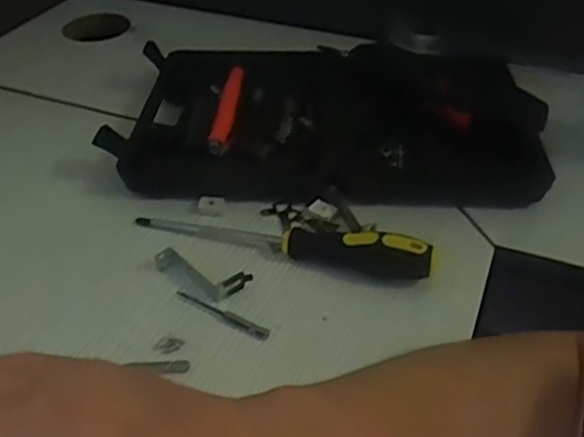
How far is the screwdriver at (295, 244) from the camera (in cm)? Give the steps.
Opposite edges: (134, 221), (432, 254)
Physical size across the line of sight ~ 21.3 cm
Size in pixels = sqrt((432 - 134)**2 + (254 - 221)**2) = 300 px
Focal length ~ 620 px
Distance from the camera = focal length * physical size / size in pixels = 620 * 21.3 / 300 = 44.0 cm
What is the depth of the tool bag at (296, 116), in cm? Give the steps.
Opposite edges: (92, 140), (546, 151)
Physical size across the line of sight ~ 39.5 cm
Size in pixels = sqrt((546 - 92)**2 + (151 - 140)**2) = 454 px
Distance from the camera = focal length * physical size / size in pixels = 620 * 39.5 / 454 = 53.9 cm
